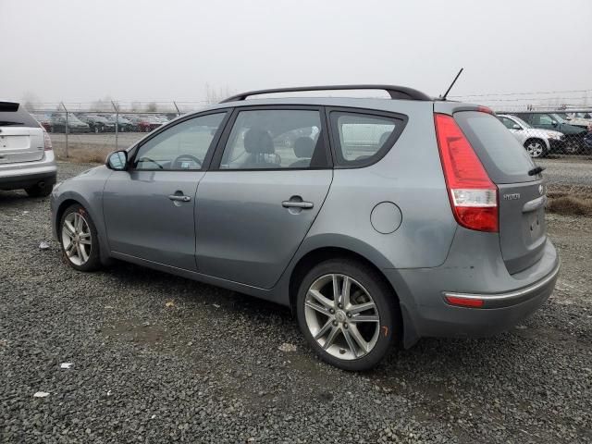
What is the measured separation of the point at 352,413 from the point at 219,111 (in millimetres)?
2277

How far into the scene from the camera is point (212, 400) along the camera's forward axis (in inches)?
102

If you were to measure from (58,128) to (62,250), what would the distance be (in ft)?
78.8

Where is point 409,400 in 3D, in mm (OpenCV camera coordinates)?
(613, 969, 2641)

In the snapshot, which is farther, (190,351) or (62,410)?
(190,351)

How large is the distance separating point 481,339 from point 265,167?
1905mm

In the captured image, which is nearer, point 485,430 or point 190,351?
point 485,430

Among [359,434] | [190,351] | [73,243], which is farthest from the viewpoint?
[73,243]

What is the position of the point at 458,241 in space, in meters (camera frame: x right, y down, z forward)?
(0.82, 0.10, 2.46)

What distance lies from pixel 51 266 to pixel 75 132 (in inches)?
963

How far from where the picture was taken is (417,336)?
8.74 feet

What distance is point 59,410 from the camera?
8.05 feet

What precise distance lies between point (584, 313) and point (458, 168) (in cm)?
212

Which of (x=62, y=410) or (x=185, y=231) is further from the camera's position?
(x=185, y=231)

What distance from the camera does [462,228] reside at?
8.05 feet

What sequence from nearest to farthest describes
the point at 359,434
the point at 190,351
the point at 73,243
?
the point at 359,434 < the point at 190,351 < the point at 73,243

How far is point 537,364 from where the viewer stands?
303 cm

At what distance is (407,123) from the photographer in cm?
273

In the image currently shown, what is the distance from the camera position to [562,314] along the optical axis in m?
3.77

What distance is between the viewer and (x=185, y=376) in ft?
9.22

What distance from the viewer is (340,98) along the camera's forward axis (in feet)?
10.2

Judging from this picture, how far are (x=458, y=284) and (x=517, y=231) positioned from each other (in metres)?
0.49

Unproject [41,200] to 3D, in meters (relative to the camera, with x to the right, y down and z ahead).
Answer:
(-4.30, -0.37, 8.23)
